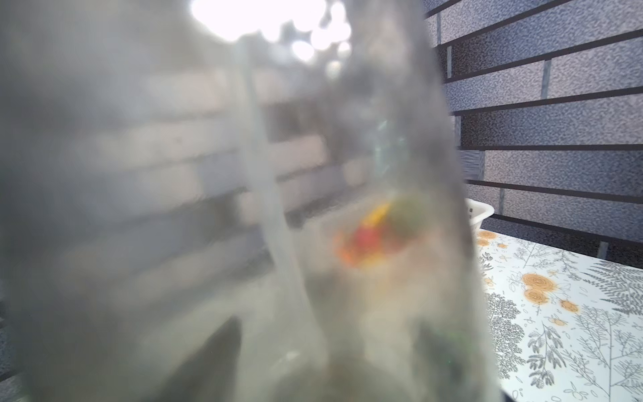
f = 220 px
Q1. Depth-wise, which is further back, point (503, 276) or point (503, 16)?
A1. Point (503, 16).

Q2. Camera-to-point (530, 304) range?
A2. About 37.0 cm.

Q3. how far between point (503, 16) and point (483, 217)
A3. About 42.6 cm.

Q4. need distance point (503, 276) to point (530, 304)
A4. About 7.1 cm.

